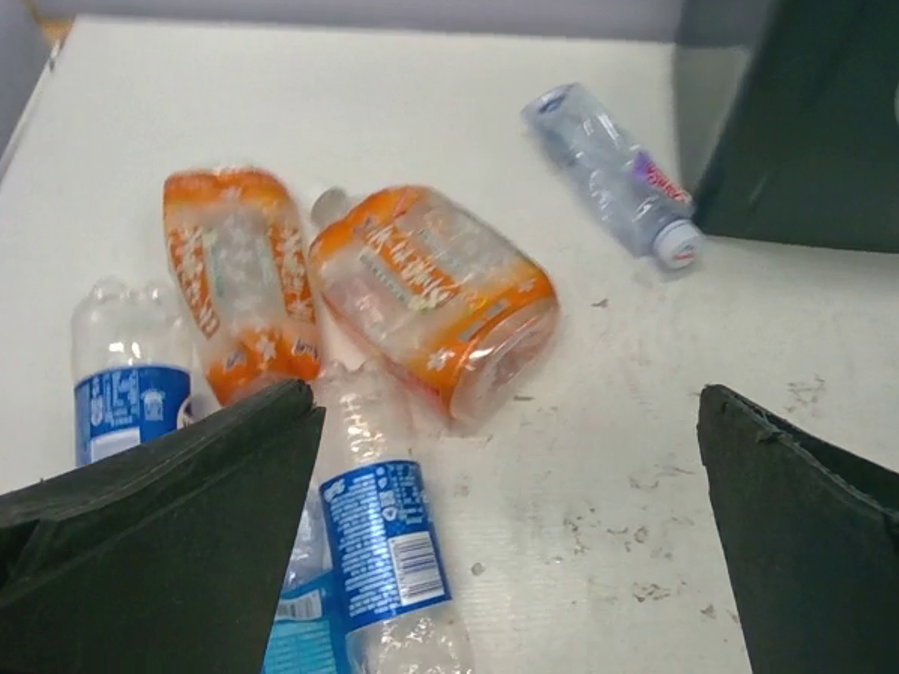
After a horizontal mirror of the image, is the orange bottle at (429, 287) found to the right or left of the white-capped crushed bottle at (134, 355)? -> left
Suppose I flip the picture like a mirror. Where does the orange bottle at (429, 287) land relative to the white-capped crushed bottle at (134, 355): right or left? -> left
